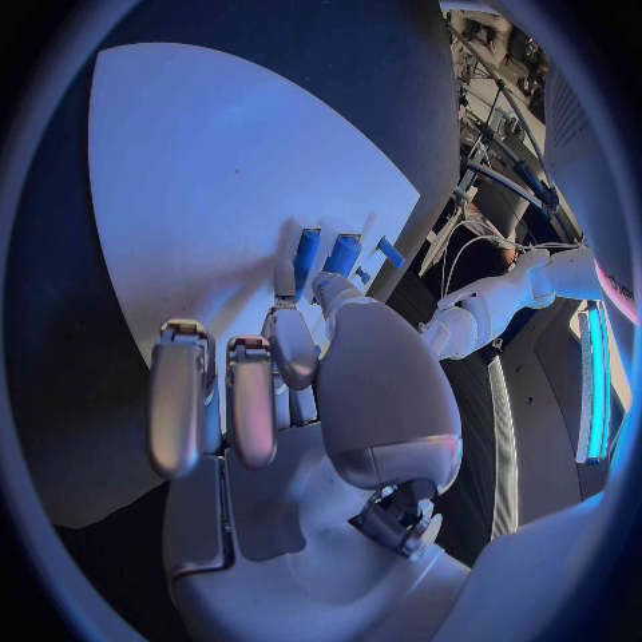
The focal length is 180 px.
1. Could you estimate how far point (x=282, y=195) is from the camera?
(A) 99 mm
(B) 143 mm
A
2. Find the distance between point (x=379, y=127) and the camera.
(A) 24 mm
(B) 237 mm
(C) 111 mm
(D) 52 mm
C
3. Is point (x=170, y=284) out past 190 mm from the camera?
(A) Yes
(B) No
B
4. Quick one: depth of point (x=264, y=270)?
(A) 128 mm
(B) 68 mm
A
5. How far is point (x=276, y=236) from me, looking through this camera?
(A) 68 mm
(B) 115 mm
B
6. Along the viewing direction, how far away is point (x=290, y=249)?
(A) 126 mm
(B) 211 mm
A
